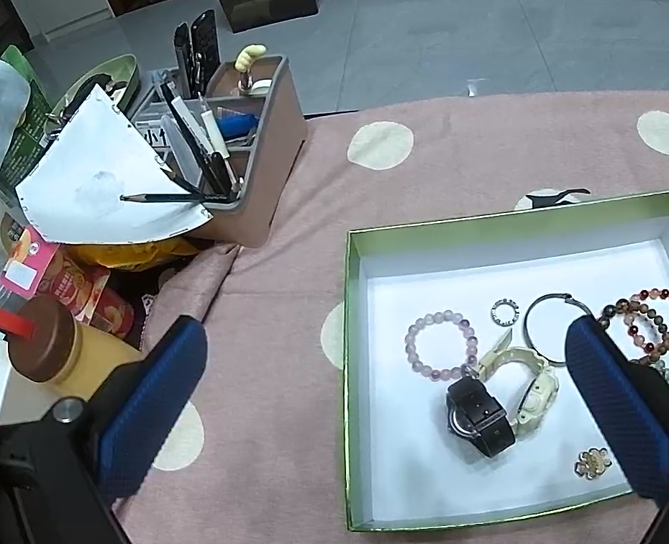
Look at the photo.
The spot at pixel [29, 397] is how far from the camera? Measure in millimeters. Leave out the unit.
288

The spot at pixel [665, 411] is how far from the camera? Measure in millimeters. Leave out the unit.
63

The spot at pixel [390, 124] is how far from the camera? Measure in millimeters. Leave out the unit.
462

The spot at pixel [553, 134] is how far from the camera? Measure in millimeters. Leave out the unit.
409

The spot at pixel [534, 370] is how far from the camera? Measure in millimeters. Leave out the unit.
300

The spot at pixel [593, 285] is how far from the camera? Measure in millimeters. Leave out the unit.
323

